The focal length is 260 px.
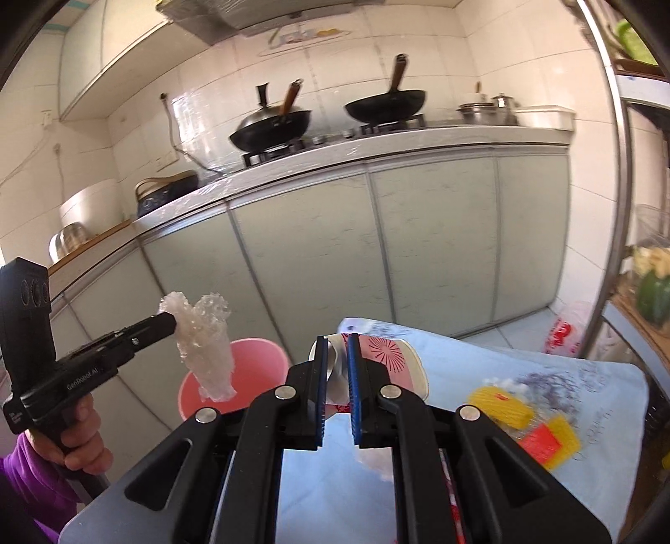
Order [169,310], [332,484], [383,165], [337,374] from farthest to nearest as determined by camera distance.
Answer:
1. [383,165]
2. [332,484]
3. [169,310]
4. [337,374]

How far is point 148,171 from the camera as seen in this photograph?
108.0cm

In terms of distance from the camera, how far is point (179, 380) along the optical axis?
0.756 m

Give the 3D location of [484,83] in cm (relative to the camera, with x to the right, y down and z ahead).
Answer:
(74.4, -96.4, 85.8)

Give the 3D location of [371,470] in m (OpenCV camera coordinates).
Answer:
(0.040, 0.220, 0.230)

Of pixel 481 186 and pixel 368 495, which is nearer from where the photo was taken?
pixel 368 495

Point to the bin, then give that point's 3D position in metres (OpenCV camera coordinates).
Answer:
[247,360], at (-0.183, 0.175, 0.495)

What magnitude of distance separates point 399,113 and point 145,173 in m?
1.344

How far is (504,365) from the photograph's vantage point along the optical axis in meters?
0.284

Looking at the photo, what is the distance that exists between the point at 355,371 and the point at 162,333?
0.516ft

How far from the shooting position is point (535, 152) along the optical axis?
0.572 metres

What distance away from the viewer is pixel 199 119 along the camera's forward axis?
988 millimetres

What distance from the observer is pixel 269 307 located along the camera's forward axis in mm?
821

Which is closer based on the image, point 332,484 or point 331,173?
point 332,484

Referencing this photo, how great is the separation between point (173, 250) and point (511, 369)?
912mm

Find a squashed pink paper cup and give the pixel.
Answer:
(394, 355)

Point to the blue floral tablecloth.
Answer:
[586, 376]

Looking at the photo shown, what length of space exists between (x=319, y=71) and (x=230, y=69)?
17.57 inches

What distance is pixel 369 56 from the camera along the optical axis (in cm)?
87.2

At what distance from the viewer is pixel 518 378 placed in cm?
26.2
